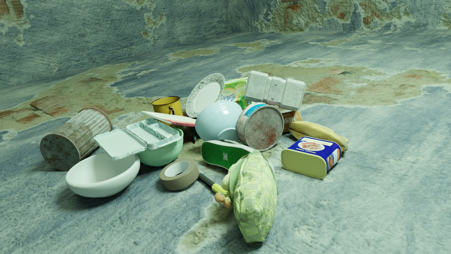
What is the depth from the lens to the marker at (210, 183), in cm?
75.7
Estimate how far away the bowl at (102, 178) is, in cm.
80.7
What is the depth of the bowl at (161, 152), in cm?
90.8
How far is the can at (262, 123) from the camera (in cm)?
88.9
